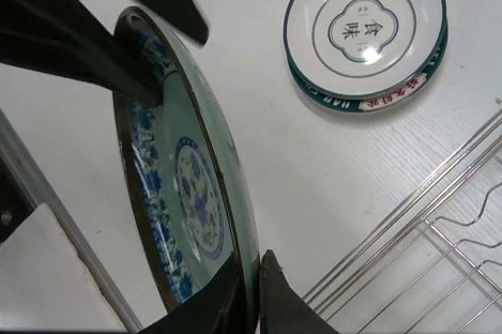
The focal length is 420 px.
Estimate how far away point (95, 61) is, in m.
0.17
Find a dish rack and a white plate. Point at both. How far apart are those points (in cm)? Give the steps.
Dish rack: pixel (497, 249), depth ≈ 42.1 cm
White plate: pixel (365, 18), depth ≈ 48.1 cm
Offset in the image plane ≈ 28.8 cm
Depth offset = 48.1 - 42.1 = 6.0 cm
Total distance = sqrt(offset in the image plane^2 + depth offset^2) = sqrt(28.8^2 + 6.0^2) = 29.4 cm
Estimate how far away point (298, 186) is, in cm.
49.3
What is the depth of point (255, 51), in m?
0.54
